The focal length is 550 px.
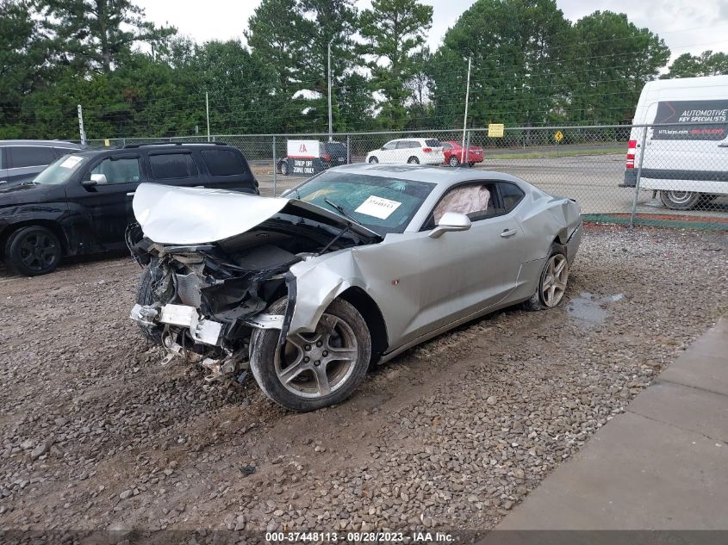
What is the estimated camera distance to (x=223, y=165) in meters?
8.80

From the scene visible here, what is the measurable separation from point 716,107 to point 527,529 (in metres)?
10.9

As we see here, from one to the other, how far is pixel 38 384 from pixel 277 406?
1.84m

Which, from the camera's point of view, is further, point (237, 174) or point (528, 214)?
point (237, 174)

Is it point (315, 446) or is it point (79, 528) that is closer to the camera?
point (79, 528)

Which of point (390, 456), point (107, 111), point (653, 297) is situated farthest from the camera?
point (107, 111)

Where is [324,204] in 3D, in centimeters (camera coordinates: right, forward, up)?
(-33, 454, 56)

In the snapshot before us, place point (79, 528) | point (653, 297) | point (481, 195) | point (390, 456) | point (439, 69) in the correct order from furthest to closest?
point (439, 69), point (653, 297), point (481, 195), point (390, 456), point (79, 528)

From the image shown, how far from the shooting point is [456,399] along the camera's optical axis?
12.4 ft

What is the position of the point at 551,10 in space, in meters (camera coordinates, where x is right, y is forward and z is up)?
(19.49, 57.22, 27.18)

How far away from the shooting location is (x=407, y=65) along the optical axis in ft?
153

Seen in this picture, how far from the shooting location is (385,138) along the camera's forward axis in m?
35.4

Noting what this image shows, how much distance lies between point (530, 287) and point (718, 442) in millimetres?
2288

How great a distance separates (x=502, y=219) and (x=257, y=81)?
3637cm

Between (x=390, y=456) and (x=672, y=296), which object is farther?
(x=672, y=296)

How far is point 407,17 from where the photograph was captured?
48.8 metres

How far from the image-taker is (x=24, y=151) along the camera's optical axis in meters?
10.4

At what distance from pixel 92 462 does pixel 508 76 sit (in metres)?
51.6

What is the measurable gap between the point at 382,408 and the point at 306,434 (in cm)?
58

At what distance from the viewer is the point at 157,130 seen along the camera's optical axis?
1384 inches

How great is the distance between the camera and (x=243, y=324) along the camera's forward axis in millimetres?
3242

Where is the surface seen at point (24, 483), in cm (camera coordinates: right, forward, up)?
(-180, 292, -112)

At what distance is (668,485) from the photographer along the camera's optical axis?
2.86 m
